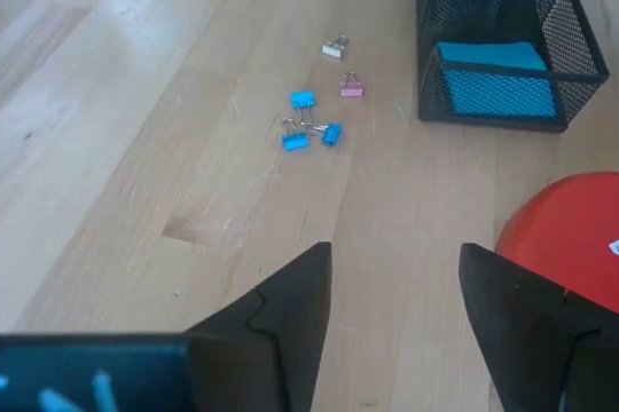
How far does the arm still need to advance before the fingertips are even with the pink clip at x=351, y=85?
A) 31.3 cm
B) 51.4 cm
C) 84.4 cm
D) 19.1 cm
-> D
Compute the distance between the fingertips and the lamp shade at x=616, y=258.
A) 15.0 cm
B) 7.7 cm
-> A
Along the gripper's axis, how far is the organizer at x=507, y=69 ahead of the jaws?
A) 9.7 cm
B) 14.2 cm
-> B
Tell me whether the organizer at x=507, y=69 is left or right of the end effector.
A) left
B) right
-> B
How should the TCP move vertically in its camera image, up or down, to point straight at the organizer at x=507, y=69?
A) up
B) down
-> A
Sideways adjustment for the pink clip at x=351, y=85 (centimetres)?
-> 1.2 cm left.
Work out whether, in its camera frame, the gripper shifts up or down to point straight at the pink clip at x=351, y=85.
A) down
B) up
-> B
